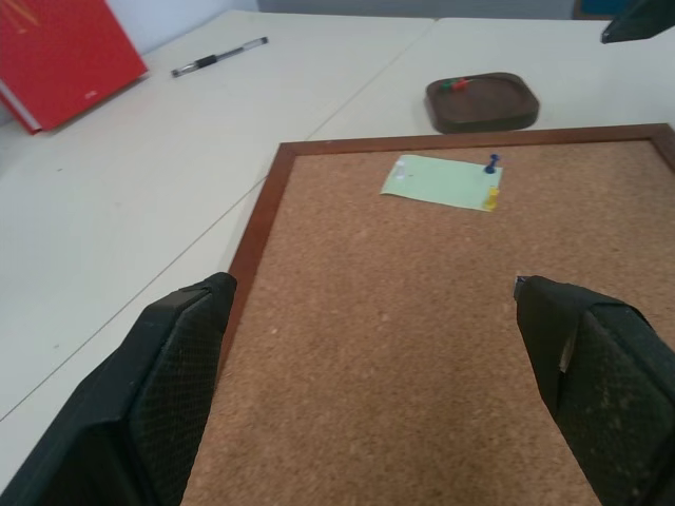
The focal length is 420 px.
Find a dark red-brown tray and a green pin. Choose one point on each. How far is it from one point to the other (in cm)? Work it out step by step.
Dark red-brown tray: at (484, 103), depth ~ 35.7 cm
Green pin: at (448, 84), depth ~ 38.4 cm
Offset in the image plane ~ 3.7 cm
Depth offset = 38.4 - 35.7 = 2.7 cm
Total distance = sqrt(offset in the image plane**2 + depth offset**2) = sqrt(3.7**2 + 2.7**2) = 4.6 cm
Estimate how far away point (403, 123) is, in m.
0.374
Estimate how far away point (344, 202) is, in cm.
29.0
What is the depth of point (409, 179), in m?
0.299
